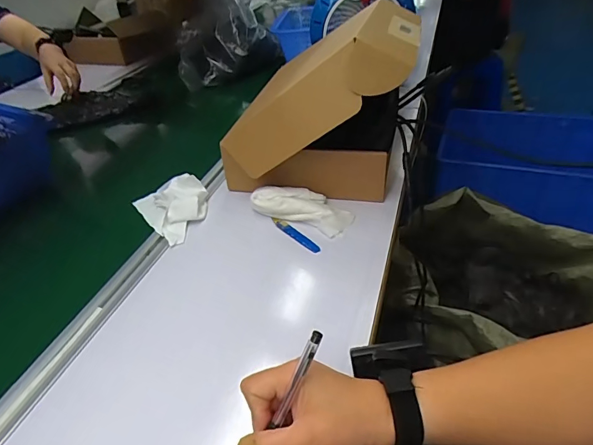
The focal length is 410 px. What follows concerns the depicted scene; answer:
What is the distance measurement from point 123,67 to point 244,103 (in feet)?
1.504

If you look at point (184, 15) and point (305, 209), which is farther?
point (184, 15)

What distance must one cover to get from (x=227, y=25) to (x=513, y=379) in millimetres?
1022

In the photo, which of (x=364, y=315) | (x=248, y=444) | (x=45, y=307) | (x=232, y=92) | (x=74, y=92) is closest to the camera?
(x=248, y=444)

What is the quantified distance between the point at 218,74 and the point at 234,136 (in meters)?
0.544

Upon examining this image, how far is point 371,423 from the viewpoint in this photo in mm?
309

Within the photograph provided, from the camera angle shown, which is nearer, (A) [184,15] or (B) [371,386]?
(B) [371,386]

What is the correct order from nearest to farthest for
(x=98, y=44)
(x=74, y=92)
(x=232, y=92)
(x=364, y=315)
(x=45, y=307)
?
(x=364, y=315) < (x=45, y=307) < (x=74, y=92) < (x=232, y=92) < (x=98, y=44)

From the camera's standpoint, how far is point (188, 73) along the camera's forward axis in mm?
1083

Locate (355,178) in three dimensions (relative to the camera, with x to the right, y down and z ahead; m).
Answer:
(0.087, -0.064, 0.603)

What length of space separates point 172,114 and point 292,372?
2.877ft

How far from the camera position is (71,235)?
34.25 inches

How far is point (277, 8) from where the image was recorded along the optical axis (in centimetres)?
189.1

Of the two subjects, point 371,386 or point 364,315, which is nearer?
point 371,386

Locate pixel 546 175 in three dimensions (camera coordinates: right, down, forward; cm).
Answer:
(81.3, -15.3, 134.0)

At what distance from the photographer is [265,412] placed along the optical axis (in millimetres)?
324

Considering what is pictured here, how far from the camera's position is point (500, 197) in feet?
4.692

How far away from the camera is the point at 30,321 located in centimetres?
85.0

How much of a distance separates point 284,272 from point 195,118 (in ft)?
2.193

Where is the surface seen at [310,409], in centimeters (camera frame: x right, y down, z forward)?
(1.1, 14.2, 31.3)

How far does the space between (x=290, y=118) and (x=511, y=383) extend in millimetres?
419

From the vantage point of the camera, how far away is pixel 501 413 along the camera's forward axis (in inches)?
12.11

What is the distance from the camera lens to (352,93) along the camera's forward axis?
50.6 centimetres
